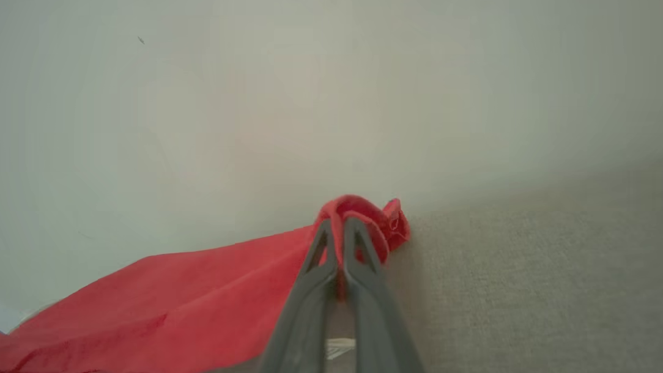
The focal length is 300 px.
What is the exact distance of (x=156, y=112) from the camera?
0.399 meters

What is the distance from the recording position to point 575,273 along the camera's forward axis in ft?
0.575

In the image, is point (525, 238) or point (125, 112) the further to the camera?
point (125, 112)

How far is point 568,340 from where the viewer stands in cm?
14.4

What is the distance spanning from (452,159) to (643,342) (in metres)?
0.267

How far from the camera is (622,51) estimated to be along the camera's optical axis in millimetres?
280

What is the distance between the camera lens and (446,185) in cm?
39.2

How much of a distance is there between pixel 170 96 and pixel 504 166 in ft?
1.397

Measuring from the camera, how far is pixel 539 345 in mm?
146

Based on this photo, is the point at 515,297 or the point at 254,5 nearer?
the point at 515,297

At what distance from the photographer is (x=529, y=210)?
24.1cm

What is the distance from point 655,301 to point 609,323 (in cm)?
3.1

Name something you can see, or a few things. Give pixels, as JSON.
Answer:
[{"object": "red cloth", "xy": [162, 318]}]

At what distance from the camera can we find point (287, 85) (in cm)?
35.7

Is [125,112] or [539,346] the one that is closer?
[539,346]

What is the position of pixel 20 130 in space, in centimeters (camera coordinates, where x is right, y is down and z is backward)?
(-45.8, -8.3, -45.2)

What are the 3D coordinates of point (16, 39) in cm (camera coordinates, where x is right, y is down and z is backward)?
(-39.3, -18.4, -37.9)

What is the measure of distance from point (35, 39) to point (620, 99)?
0.687 meters
